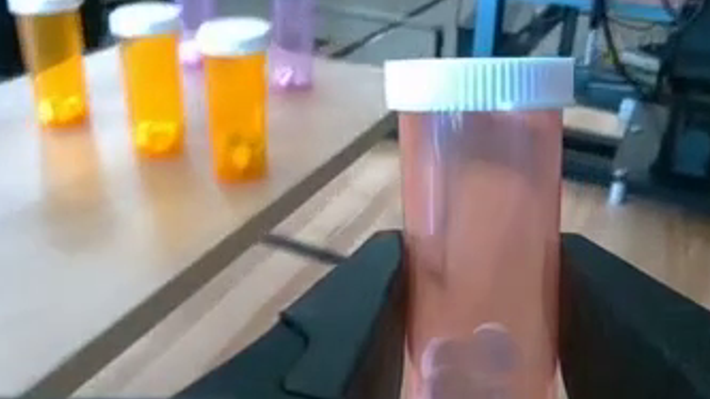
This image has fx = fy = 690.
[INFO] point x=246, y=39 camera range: 266 millimeters
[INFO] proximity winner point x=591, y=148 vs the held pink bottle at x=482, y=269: The held pink bottle at x=482, y=269
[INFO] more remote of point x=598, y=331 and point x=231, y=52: Point x=231, y=52
